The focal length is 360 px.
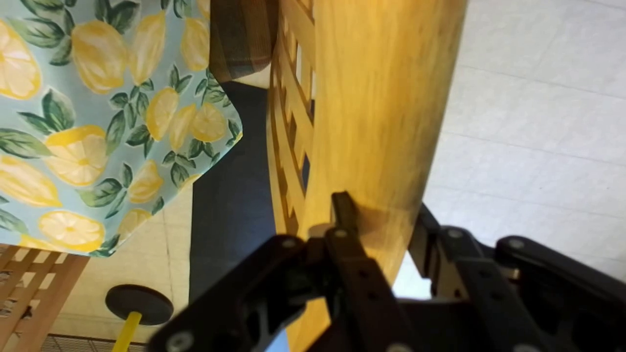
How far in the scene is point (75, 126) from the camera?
0.371 metres

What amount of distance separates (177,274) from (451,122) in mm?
1491

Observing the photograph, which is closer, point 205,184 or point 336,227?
point 336,227

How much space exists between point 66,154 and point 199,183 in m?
1.071

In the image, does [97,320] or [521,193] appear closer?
[521,193]

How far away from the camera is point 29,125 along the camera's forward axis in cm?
36.4

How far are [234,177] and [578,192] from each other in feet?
4.333

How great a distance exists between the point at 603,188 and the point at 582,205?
0.093 meters

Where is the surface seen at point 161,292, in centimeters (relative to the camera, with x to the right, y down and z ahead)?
(-82.7, 63.7, 195.0)

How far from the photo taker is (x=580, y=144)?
1.236 metres

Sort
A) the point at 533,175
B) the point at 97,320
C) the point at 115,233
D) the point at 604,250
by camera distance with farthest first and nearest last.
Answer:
the point at 97,320 > the point at 604,250 > the point at 533,175 > the point at 115,233

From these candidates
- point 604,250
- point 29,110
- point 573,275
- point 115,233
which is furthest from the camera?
point 604,250

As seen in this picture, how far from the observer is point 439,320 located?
0.089 metres

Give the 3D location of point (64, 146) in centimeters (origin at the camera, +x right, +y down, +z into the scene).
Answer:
(-26.4, -3.1, 38.0)

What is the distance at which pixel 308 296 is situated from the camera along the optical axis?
12.1 centimetres

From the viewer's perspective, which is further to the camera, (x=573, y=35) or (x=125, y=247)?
(x=125, y=247)

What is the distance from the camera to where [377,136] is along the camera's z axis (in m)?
0.144

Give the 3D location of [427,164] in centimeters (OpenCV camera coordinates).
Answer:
(4.5, -0.5, 14.2)

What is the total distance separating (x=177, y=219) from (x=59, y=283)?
741 millimetres

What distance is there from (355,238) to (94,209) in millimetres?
423

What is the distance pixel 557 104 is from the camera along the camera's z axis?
1151mm

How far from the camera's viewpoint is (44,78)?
333mm

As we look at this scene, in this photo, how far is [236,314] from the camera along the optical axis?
88 millimetres
